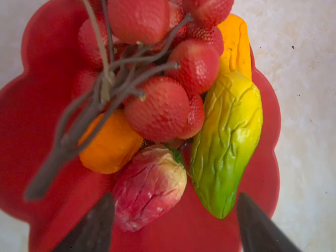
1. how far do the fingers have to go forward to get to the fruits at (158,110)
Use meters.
0.023
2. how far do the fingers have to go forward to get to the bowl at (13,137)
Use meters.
0.031
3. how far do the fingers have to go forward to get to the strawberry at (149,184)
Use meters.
0.033
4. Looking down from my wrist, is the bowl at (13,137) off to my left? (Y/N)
Y
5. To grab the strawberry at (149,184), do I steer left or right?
left
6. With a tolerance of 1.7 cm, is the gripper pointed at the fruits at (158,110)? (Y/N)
N
